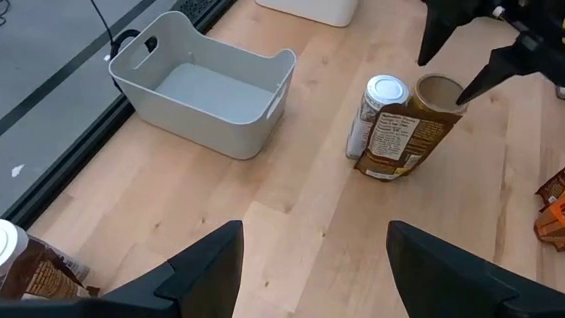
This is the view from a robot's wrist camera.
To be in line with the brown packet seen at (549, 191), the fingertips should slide 32cm right.
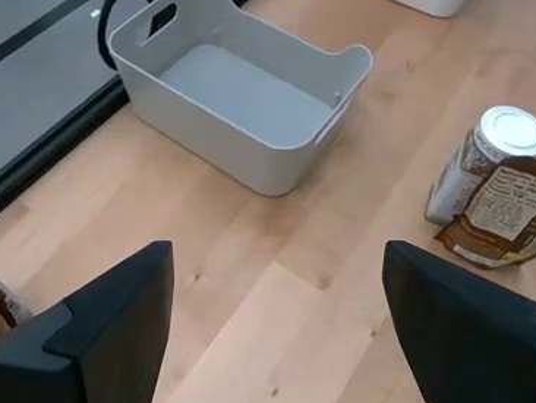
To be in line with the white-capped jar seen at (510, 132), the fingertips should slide 18cm right.
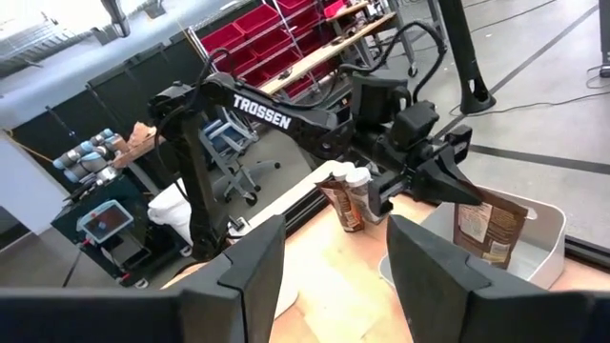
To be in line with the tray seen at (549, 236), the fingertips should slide 29cm right.
